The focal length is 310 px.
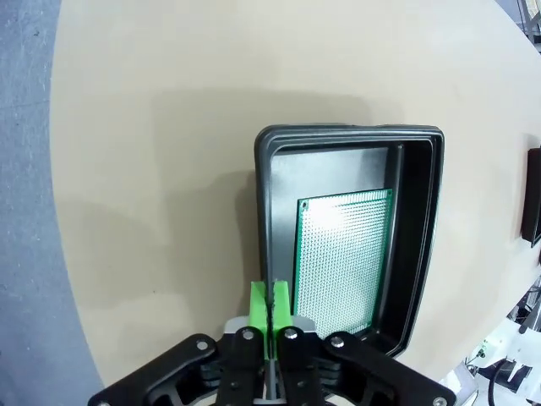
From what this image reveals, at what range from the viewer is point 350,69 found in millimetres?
188

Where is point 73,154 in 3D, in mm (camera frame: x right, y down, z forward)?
(-96, -25, 124)

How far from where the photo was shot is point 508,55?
1.049ft

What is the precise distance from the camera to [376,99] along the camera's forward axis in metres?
0.202

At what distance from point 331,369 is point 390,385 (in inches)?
0.90

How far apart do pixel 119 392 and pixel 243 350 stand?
0.044 metres

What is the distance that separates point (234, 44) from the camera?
5.91 inches

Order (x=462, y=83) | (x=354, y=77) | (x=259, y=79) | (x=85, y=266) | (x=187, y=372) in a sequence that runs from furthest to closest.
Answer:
(x=462, y=83) → (x=354, y=77) → (x=259, y=79) → (x=85, y=266) → (x=187, y=372)

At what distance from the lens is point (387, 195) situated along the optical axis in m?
0.190

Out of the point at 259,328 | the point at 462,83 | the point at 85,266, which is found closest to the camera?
the point at 259,328

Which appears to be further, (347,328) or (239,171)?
(347,328)

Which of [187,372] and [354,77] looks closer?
[187,372]

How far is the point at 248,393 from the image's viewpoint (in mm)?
75

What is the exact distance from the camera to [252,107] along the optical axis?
0.162 meters

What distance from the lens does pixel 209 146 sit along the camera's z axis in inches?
6.11

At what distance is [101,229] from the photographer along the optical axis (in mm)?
137

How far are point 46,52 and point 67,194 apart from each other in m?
0.074

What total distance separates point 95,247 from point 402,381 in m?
0.147

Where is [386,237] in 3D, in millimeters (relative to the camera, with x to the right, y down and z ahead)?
(80, 21, 200)

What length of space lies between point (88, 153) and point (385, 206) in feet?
0.585

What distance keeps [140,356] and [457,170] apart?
0.319m

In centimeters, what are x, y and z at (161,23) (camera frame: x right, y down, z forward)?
(-5.7, -9.4, 13.0)

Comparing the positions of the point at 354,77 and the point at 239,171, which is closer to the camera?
the point at 239,171
